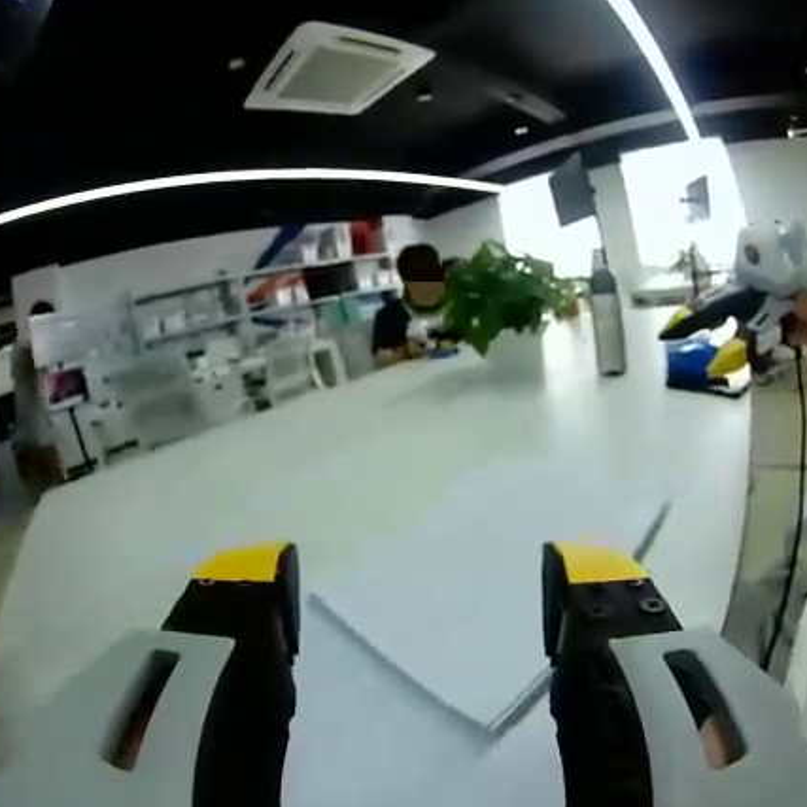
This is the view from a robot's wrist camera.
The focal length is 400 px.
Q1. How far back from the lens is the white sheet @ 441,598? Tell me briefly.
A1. Estimated at 29.9 centimetres.

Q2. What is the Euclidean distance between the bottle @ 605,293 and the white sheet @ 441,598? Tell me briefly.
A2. Around 73.0 centimetres.

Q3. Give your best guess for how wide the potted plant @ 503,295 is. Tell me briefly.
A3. 24.8 centimetres or so.

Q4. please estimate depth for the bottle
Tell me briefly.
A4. Roughly 79.0 centimetres.

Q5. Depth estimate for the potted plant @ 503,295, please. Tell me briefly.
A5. About 87.0 centimetres from the camera.

